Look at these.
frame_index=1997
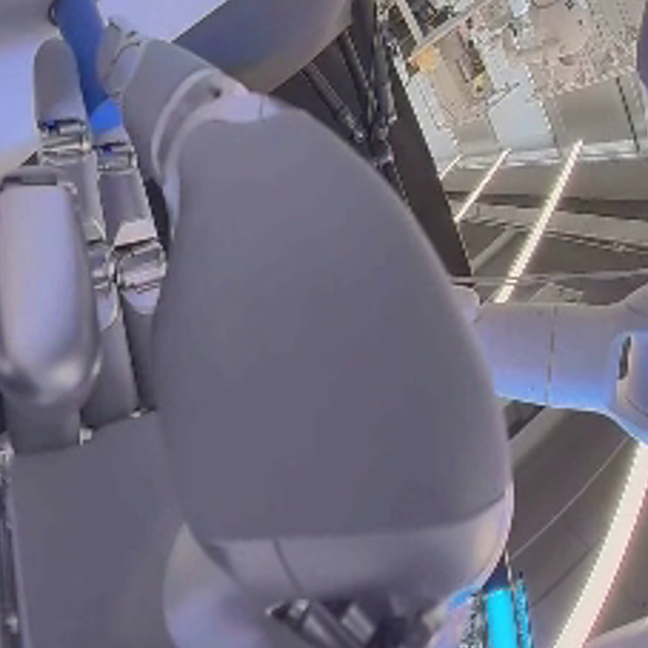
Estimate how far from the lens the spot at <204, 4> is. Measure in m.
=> 0.173 m
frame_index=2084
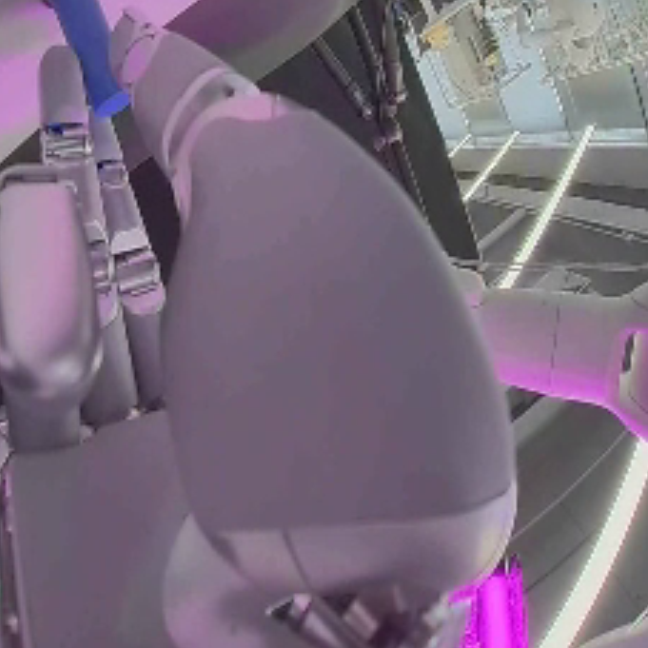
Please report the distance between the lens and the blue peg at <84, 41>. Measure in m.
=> 0.089 m
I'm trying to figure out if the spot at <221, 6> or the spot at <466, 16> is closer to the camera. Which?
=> the spot at <221, 6>
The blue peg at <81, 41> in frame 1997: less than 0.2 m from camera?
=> yes
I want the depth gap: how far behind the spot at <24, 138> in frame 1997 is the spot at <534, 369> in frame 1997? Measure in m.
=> 0.261 m
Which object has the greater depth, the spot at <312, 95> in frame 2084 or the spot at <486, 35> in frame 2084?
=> the spot at <486, 35> in frame 2084
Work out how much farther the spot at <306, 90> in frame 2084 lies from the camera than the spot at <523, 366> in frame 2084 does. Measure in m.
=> 0.184 m
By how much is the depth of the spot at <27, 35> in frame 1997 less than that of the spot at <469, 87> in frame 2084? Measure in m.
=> 3.269 m
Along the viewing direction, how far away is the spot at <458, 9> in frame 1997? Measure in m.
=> 2.940 m
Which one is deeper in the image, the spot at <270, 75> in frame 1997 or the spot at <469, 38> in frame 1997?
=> the spot at <469, 38> in frame 1997
